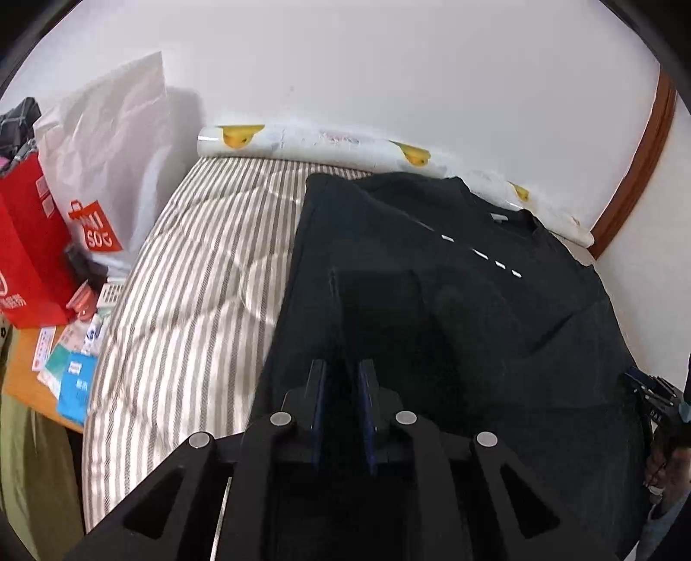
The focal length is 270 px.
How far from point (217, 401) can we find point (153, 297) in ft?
0.299

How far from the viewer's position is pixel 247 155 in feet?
0.940

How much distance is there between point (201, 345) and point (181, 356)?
15 mm

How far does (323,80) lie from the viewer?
10.38 inches

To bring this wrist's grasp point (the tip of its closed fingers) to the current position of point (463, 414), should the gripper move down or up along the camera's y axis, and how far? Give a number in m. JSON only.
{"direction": "down", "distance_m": 0.037}

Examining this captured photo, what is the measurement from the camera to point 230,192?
244 millimetres

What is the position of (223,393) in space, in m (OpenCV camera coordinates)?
(-0.067, 0.053, 0.133)

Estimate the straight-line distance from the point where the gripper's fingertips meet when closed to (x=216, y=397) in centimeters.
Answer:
7.3

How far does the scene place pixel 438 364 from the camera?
0.520 feet

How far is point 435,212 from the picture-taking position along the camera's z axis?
0.281 metres

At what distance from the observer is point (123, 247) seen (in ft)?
0.875

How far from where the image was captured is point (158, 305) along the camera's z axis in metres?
0.154

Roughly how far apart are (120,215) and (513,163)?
0.635m

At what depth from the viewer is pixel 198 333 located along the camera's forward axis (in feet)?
0.495

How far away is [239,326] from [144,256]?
11.3 centimetres

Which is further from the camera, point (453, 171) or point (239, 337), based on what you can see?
point (453, 171)

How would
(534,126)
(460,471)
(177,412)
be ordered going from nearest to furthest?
(460,471) → (177,412) → (534,126)

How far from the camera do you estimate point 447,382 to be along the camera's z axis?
153 mm

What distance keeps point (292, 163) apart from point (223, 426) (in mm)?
306

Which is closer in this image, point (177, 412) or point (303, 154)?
point (177, 412)

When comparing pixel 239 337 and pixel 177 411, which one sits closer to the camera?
pixel 177 411

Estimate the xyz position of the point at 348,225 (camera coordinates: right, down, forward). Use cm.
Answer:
(0.5, -5.9, 20.9)

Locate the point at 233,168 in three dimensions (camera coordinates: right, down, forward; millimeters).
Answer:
(-131, -159, 275)

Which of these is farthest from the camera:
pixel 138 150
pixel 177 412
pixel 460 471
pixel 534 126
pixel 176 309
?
pixel 534 126

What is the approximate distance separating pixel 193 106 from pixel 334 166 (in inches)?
9.07

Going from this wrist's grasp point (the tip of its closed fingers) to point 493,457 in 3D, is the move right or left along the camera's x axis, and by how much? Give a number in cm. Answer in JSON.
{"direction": "right", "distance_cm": 4.2}

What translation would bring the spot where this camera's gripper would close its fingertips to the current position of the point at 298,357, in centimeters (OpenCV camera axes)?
(-2.2, -0.5, 0.5)
